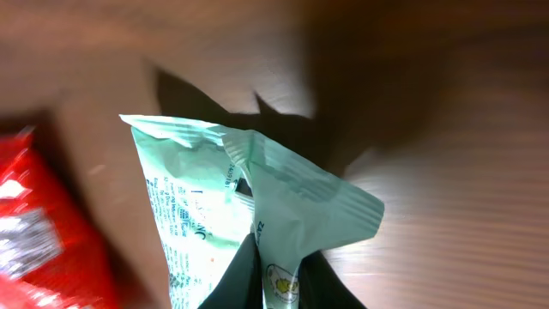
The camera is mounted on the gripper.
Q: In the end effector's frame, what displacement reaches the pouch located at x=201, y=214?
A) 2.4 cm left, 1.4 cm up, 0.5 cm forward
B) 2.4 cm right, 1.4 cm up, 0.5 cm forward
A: A
